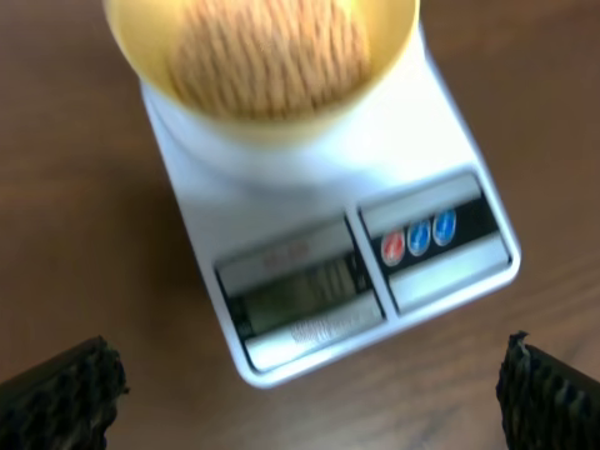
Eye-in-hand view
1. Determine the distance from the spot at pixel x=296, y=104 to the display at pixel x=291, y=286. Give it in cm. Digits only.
8.3
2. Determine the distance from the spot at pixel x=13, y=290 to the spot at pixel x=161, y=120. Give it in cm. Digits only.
11.2
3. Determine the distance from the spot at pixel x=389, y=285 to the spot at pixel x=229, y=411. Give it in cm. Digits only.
9.7
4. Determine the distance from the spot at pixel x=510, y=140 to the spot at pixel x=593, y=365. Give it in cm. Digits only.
13.2
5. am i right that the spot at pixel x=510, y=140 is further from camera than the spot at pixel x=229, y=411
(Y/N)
Y.
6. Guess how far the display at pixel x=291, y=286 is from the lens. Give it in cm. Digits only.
19.1
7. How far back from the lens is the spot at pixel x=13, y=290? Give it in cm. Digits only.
20.4
